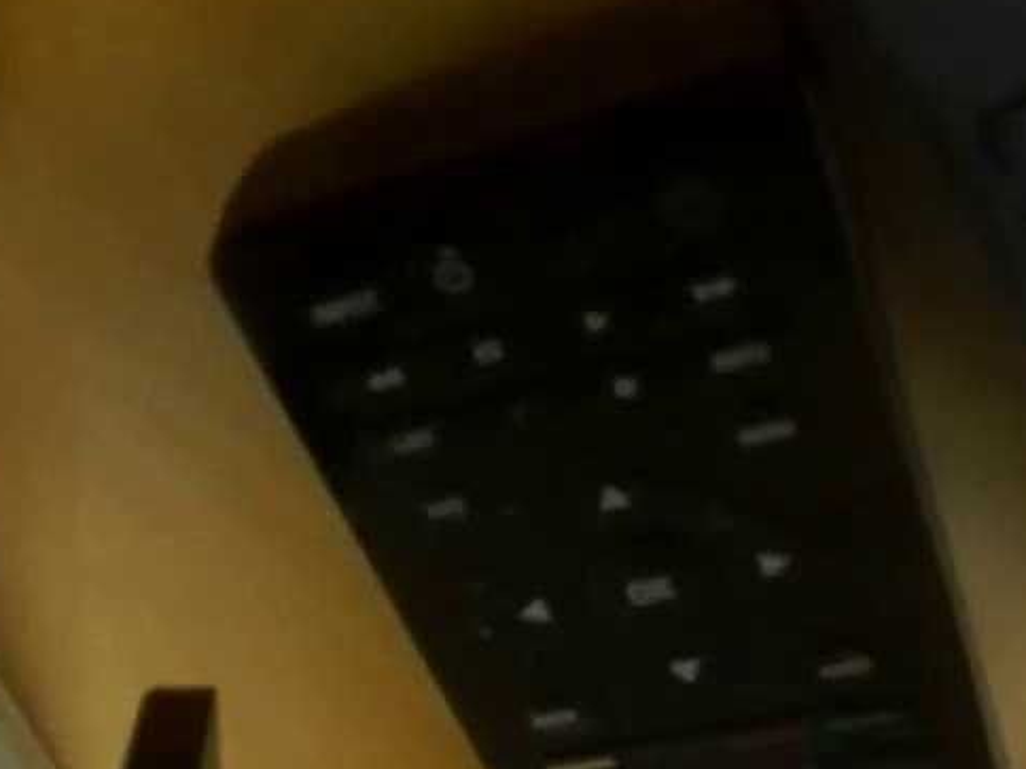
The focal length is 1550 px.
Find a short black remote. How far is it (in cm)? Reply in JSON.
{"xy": [556, 312], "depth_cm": 13.9}
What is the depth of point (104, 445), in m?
0.193
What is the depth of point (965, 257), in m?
0.156
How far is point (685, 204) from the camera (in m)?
0.130
